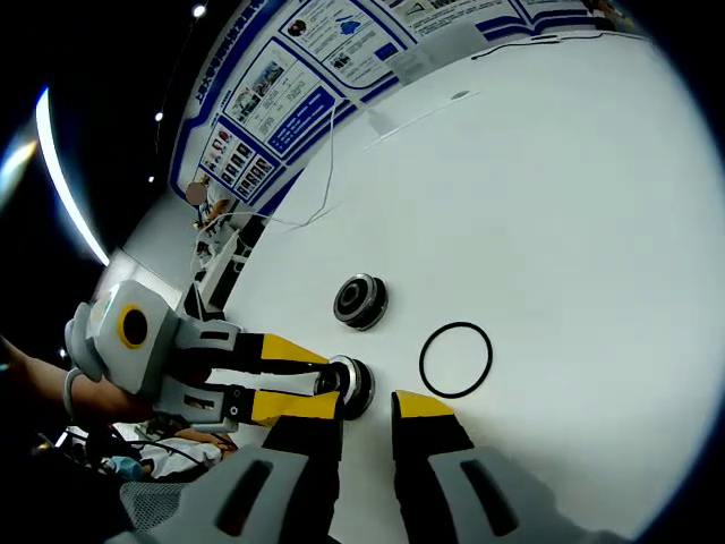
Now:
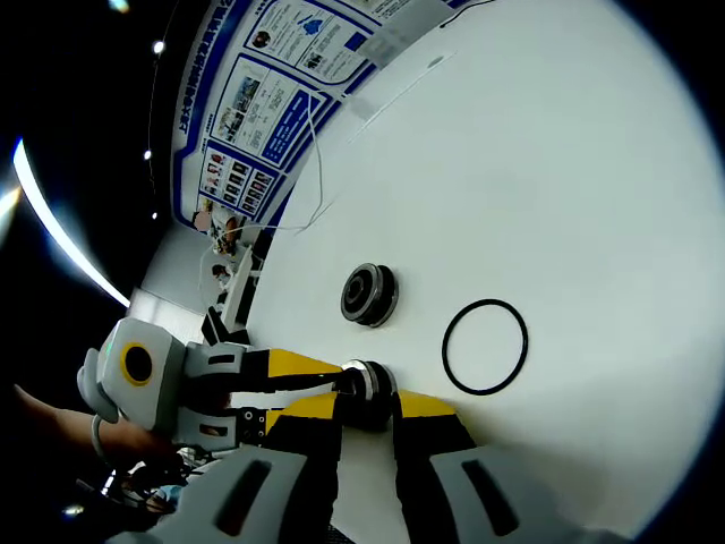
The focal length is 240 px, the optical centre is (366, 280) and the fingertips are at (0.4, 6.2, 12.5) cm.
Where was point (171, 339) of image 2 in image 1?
[167, 308]
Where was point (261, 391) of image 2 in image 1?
[246, 371]
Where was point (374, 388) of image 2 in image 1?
[357, 383]
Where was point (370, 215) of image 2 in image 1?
[371, 230]
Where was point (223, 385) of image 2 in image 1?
[213, 361]
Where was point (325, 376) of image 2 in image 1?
[313, 366]
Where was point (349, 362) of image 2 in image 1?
[336, 356]
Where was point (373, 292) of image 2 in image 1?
[366, 300]
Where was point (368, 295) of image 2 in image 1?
[362, 302]
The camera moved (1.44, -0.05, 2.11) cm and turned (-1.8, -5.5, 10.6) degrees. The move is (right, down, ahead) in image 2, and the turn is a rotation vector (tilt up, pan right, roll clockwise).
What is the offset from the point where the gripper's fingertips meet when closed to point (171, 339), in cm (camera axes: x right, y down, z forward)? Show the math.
Match in image 1: (167, 308)
Lens distortion: too large to triangulate
Estimated depth ≈ 13.1 cm
Right of the camera ≈ -14.5 cm
Down from the camera ≈ 4.4 cm
Offset = (right, down, depth) - fingertips = (-14.5, 4.4, 13.1) - (0.4, 6.2, 12.5) = (-14.9, -1.8, 0.6) cm
If I closed now, would that point be between the fingertips? no
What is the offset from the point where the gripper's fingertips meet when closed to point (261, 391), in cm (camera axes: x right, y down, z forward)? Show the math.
Match in image 1: (246, 371)
Lens distortion: too large to triangulate
Estimated depth ≈ 13.4 cm
Right of the camera ≈ -6.9 cm
Down from the camera ≈ 7.2 cm
Offset = (right, down, depth) - fingertips = (-6.9, 7.2, 13.4) - (0.4, 6.2, 12.5) = (-7.3, 1.0, 0.9) cm
If I closed now, would that point be between the fingertips? no
